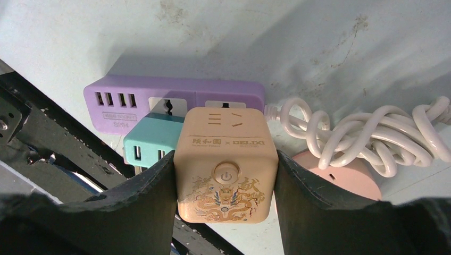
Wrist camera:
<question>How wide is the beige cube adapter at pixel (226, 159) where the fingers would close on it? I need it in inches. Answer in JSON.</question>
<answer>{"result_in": 2.1}</answer>
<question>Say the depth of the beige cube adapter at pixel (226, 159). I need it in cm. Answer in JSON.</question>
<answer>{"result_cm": 11.6}</answer>
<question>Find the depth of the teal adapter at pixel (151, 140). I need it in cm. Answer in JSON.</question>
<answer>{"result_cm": 16.3}</answer>
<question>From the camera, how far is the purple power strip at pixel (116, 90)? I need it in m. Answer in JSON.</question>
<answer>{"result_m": 0.194}</answer>
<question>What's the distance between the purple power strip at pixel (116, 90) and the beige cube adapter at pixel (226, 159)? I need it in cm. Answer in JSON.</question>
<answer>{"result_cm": 13.1}</answer>
